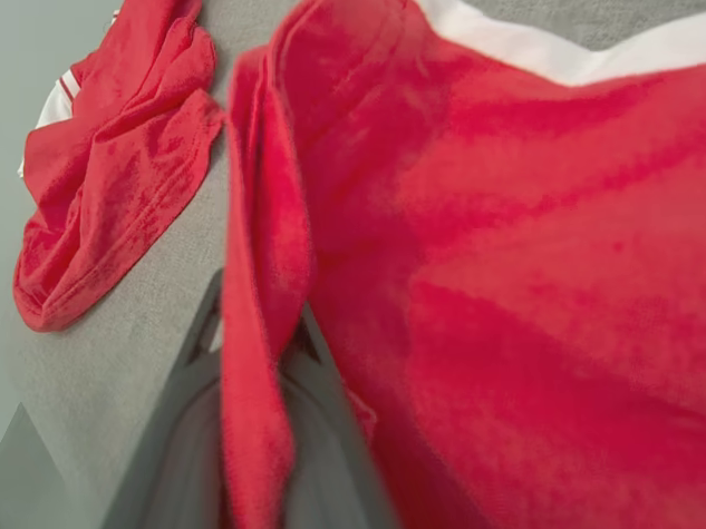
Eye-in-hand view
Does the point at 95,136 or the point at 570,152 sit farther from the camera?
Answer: point at 95,136
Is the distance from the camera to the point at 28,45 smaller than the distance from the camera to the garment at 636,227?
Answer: No
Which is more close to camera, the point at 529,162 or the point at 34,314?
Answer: point at 529,162
